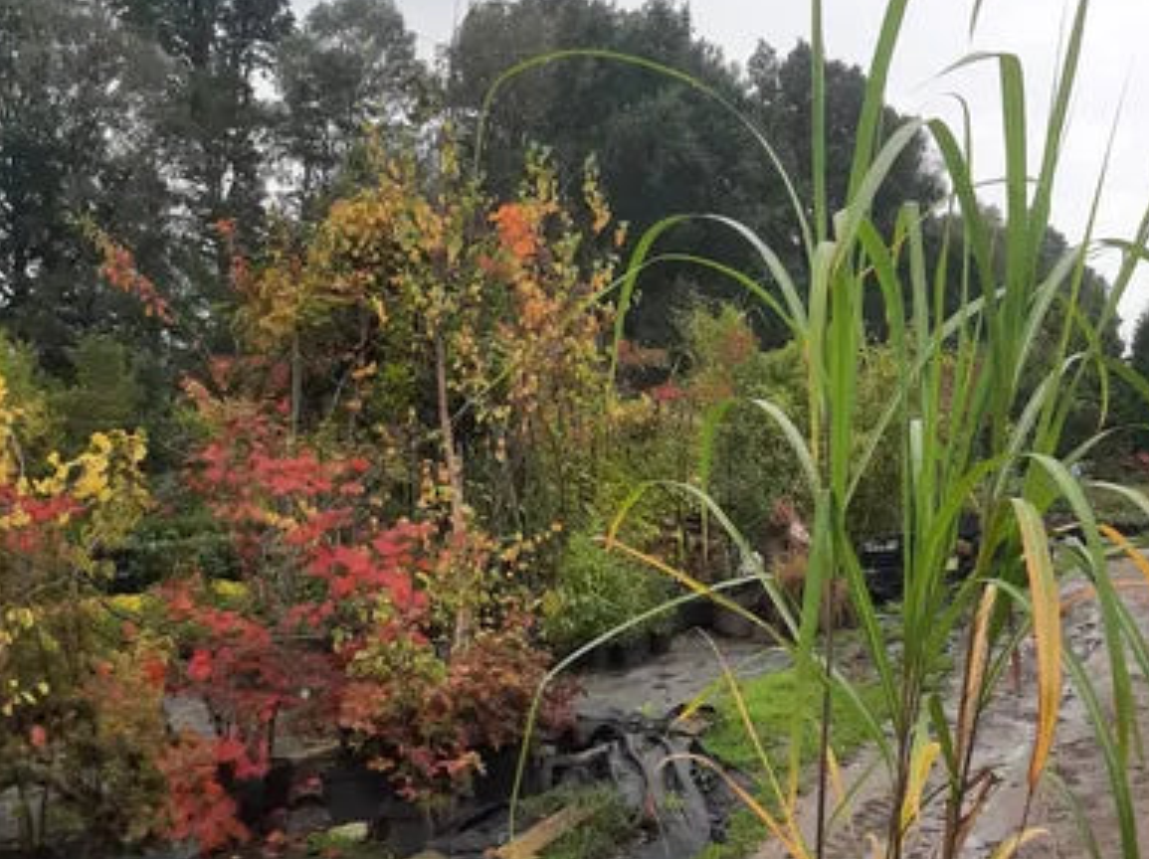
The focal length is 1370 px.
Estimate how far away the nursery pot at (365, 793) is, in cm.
532.8
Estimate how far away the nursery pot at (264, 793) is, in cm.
537.5
